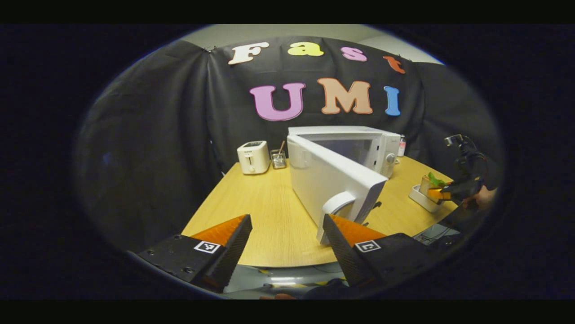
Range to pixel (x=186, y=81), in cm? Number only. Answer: 51.2
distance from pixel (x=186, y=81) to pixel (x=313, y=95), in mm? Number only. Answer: 751
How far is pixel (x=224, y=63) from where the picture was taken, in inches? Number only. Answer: 23.9
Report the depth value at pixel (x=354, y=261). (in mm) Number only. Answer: 62
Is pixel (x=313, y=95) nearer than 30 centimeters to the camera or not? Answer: No.
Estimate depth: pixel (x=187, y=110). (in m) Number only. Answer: 0.587
